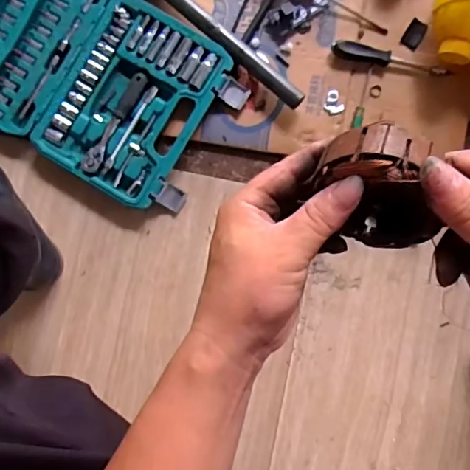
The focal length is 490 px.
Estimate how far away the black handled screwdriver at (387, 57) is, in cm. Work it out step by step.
Edge pixels: (331, 49), (450, 71)
True size across the view ≈ 16.8 cm
Size in pixels = √((450 - 331)² + (71 - 49)²) = 121 px
Depth = focal length · true size / size in pixels = 490 · 16.8 / 121 = 68.0 cm
